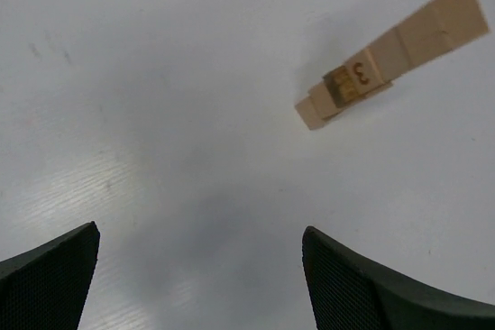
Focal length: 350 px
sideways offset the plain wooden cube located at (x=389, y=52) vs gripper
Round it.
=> Right by 5 in
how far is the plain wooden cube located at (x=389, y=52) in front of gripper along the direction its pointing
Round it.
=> 6 in
